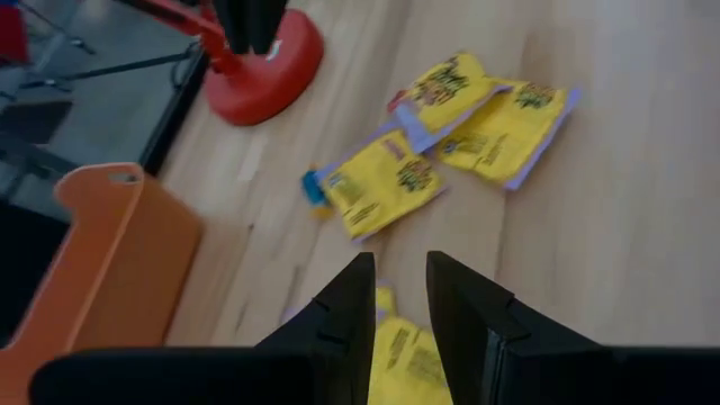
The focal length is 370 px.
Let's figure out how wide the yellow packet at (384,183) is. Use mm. 72 mm
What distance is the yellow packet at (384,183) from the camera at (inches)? 10.6 in
